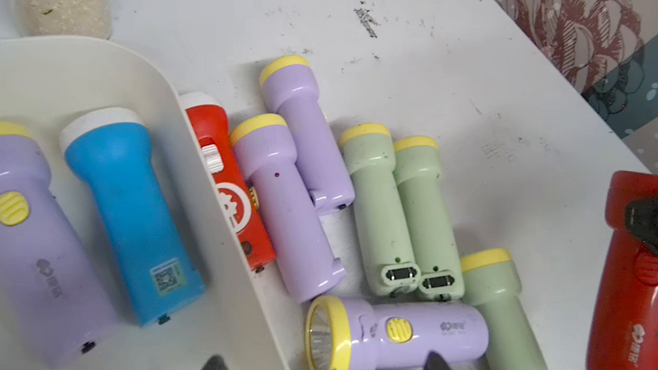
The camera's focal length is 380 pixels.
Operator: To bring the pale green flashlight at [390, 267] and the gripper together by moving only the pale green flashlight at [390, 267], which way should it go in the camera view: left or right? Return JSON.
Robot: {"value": "left"}
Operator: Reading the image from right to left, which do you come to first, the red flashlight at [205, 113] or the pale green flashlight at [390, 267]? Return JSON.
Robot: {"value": "the pale green flashlight"}
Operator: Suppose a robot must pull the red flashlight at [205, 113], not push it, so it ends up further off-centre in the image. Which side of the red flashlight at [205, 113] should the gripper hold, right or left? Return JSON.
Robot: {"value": "left"}
